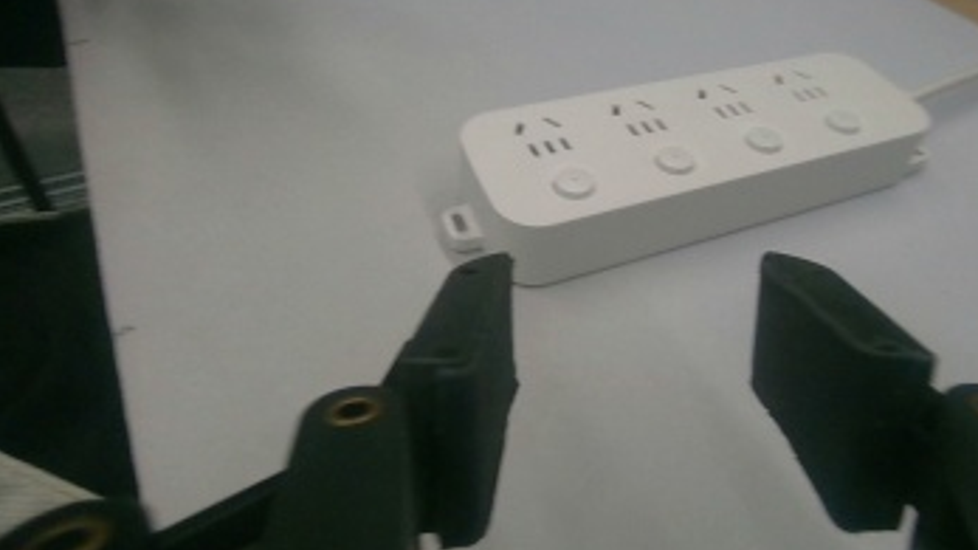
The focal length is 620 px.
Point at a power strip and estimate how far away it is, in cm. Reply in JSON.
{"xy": [621, 173], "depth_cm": 22.4}
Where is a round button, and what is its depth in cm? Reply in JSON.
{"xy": [576, 181], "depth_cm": 21.6}
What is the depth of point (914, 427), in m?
0.074
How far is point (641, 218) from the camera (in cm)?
22.0
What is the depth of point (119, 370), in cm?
18.6
